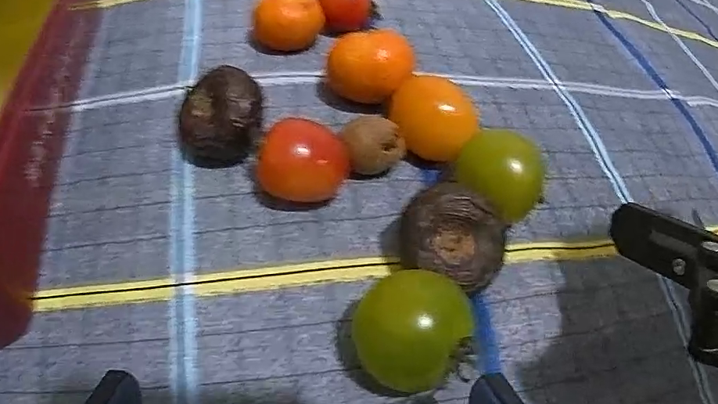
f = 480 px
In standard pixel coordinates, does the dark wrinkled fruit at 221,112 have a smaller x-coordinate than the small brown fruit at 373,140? Yes.
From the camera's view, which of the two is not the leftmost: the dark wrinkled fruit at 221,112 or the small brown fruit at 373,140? The small brown fruit.
